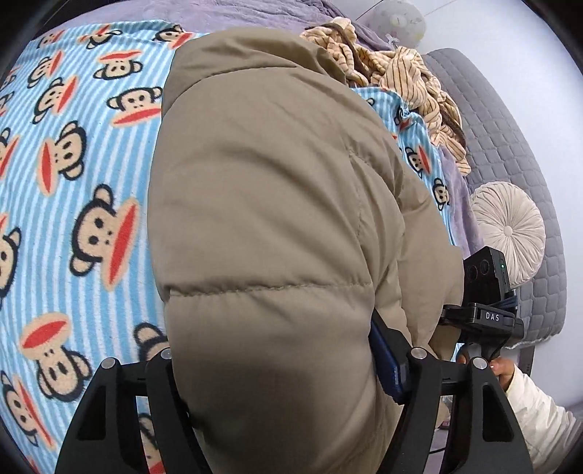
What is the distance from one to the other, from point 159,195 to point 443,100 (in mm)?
910

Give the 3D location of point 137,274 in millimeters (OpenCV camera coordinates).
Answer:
(-132, 21, 157)

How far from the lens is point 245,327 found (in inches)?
2.39

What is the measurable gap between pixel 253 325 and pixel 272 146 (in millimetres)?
60

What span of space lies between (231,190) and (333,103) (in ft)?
0.23

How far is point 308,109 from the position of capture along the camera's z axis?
3.27 inches

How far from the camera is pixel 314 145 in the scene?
0.262 feet

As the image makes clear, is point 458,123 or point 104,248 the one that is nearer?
point 104,248

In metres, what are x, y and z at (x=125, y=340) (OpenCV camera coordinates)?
(-0.138, 0.075, 0.136)

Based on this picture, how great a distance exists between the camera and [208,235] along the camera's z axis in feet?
0.22

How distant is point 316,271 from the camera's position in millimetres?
69

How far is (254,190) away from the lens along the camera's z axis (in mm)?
71

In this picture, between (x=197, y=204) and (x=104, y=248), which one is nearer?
(x=197, y=204)

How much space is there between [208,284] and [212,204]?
0.03 metres

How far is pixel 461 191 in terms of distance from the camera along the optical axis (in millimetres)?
525

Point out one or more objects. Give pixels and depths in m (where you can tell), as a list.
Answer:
- monkey-print striped blanket (73,182)
- tan puffer jacket (273,219): 0.069 m
- cream sleeve (528,401)
- beige striped garment (400,80): 0.381 m
- grey quilted headboard (510,146)

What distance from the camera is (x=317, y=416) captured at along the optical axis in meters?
0.06

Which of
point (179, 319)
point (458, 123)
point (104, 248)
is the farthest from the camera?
point (458, 123)
